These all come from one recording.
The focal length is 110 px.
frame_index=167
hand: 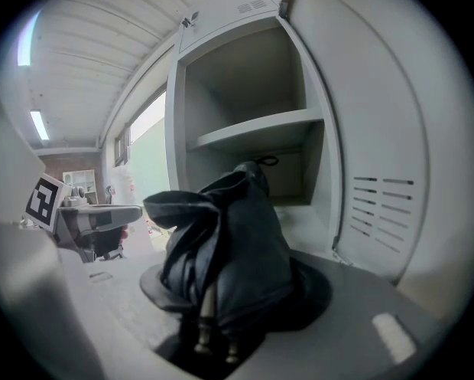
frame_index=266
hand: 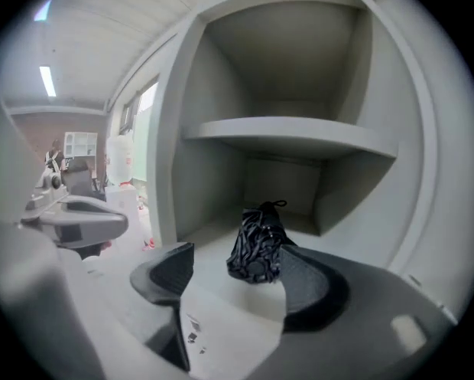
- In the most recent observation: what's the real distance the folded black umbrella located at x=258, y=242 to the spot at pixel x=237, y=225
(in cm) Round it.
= 17
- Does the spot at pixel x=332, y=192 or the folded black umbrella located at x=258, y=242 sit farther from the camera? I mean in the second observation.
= spot at pixel x=332, y=192
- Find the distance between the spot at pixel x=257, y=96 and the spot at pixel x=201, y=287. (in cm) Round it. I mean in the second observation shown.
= 59
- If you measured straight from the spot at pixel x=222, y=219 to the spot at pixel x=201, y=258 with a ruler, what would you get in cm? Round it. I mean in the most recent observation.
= 15
